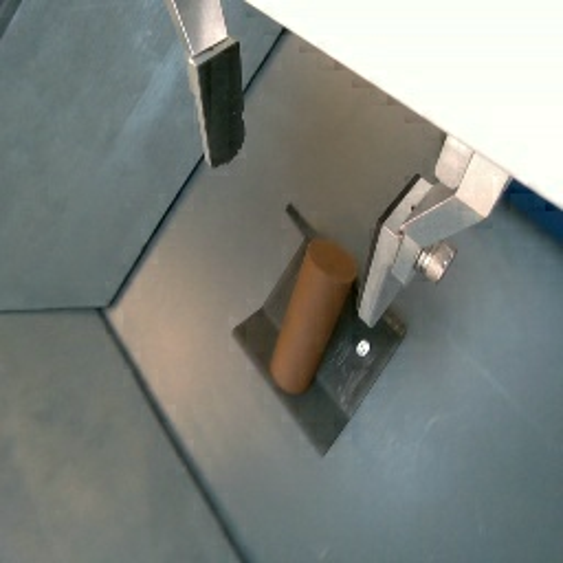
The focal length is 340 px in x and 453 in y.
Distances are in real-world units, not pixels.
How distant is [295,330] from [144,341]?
0.218 metres

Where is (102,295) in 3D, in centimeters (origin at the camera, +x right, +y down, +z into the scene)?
(-21.4, 1.3, 42.3)

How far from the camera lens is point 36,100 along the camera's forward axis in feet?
1.171

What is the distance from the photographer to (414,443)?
0.987 ft

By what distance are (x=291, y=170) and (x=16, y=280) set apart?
332mm

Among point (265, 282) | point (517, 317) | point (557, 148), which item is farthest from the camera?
point (265, 282)

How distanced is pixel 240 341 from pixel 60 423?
0.668ft

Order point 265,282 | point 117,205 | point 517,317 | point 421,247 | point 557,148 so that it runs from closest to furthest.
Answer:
1. point 557,148
2. point 421,247
3. point 517,317
4. point 265,282
5. point 117,205

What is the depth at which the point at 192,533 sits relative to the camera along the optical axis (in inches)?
12.99

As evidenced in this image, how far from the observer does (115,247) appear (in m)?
0.411

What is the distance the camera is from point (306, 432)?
0.297m

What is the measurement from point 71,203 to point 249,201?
8.02 inches

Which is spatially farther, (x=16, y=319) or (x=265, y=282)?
(x=16, y=319)

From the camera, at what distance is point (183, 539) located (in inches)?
12.80

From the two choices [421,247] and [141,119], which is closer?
[421,247]

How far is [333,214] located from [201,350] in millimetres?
182

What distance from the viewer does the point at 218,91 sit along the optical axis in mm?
147

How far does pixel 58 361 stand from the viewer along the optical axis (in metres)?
0.387

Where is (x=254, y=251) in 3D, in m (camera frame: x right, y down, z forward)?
(-0.023, -0.024, 0.376)

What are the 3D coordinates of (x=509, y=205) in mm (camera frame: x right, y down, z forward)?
(207, -50, 300)

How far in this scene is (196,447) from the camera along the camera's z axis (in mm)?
369

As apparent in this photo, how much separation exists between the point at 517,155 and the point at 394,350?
257 millimetres

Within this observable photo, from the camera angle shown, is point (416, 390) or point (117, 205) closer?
point (416, 390)
